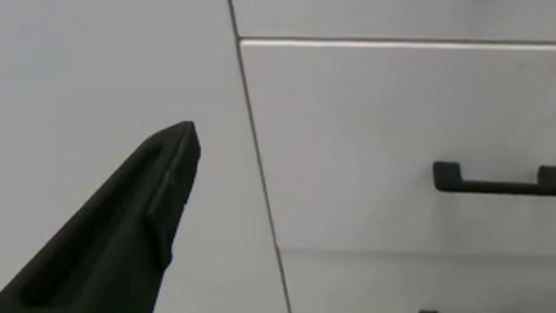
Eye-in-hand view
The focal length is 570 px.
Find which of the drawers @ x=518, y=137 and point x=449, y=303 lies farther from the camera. point x=449, y=303
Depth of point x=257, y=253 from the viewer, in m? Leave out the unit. 0.507
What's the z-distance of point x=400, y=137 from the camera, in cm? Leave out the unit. 39.8
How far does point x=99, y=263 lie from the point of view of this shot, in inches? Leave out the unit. 3.6
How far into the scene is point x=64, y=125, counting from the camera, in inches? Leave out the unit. 17.0
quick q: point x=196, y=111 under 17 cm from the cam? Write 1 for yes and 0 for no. 0
